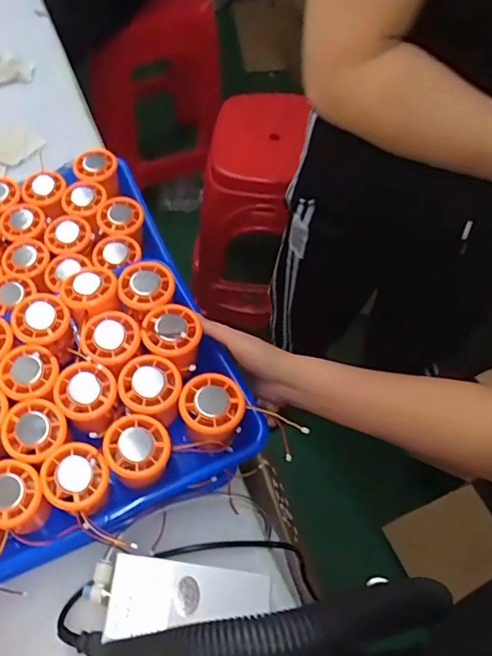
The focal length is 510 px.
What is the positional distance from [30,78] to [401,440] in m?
0.773

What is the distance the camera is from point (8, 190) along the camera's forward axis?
0.645 metres

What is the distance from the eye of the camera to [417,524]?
37.95 inches

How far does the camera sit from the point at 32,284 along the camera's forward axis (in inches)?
22.34

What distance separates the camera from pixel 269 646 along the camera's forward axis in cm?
25.5

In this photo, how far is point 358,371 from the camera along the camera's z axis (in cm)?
47.8

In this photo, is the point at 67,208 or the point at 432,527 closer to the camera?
the point at 67,208

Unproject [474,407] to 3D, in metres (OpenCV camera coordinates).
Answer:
(0.177, 0.068, 0.436)

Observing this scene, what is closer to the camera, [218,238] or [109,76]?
[218,238]

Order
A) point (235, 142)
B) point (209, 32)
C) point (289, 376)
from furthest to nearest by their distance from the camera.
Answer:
point (209, 32), point (235, 142), point (289, 376)

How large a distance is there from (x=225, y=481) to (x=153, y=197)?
1.348 meters

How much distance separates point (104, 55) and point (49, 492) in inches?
54.68

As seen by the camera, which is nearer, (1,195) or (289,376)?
(289,376)

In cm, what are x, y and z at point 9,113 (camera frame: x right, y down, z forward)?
(-39.4, -34.7, 85.1)

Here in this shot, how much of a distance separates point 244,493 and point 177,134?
4.380 ft

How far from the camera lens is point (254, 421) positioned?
46.7 cm

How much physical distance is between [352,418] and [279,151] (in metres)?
0.870

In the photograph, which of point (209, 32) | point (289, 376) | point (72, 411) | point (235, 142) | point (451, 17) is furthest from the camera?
point (209, 32)

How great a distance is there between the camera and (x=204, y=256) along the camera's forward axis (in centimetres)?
131.7

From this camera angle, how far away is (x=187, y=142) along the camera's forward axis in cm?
162.1

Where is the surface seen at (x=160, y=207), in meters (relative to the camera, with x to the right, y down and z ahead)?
(-0.290, -0.374, 1.706)

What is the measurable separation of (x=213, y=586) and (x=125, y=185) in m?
0.540

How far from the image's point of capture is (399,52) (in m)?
0.498
